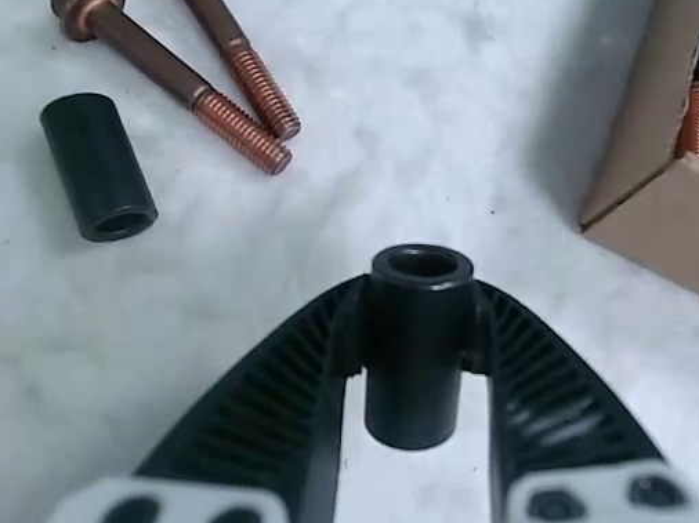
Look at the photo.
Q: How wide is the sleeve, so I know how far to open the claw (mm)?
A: 21 millimetres.
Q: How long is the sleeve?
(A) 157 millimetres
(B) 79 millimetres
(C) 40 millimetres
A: C
